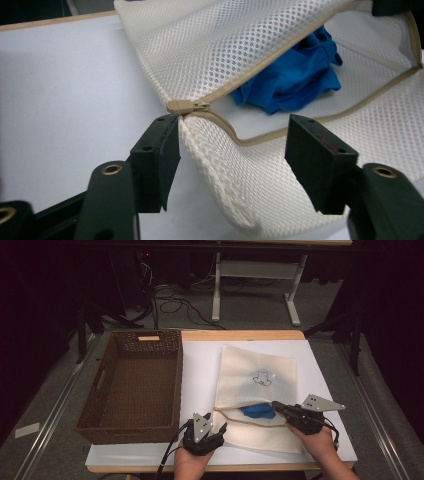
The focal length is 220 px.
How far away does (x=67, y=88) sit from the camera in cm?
23.7

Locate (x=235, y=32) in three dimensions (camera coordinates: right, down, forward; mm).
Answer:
(18, -66, 163)

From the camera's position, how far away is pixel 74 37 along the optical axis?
32.2 cm

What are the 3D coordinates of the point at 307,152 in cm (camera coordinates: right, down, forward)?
(3.6, 1.2, 8.2)

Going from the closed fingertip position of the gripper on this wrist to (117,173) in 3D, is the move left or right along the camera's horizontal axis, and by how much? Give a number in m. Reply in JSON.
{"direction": "left", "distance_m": 0.037}

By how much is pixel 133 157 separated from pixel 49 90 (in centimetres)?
22.7

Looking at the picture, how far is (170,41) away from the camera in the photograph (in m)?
0.210

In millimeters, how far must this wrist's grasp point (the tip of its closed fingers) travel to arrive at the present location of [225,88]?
41

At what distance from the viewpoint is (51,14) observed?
1.382m

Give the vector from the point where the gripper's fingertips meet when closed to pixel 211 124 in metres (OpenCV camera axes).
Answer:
(-0.010, -0.005, 0.025)

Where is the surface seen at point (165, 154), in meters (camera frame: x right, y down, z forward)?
(-0.016, 0.012, 0.076)

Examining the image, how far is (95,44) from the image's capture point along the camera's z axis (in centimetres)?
30.8

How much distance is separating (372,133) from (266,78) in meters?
0.107

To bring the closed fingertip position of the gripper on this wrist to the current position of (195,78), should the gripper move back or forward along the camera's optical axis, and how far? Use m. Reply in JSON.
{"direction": "forward", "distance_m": 0.037}

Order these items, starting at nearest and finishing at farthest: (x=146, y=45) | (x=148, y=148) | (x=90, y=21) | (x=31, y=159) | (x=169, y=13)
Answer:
(x=148, y=148) < (x=31, y=159) < (x=146, y=45) < (x=169, y=13) < (x=90, y=21)

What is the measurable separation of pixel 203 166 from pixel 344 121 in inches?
7.00

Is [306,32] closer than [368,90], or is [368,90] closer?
[306,32]

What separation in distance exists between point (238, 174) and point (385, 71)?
24.3cm

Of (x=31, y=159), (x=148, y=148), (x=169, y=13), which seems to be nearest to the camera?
(x=148, y=148)

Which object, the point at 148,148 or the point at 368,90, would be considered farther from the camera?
the point at 368,90

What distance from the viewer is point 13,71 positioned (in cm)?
25.3

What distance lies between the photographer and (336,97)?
0.780ft

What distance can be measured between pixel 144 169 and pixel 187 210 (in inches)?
3.63

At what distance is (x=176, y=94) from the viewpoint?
0.480ft

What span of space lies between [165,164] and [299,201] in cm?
10.2

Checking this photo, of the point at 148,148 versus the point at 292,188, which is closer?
the point at 148,148

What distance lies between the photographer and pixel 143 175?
6.9cm
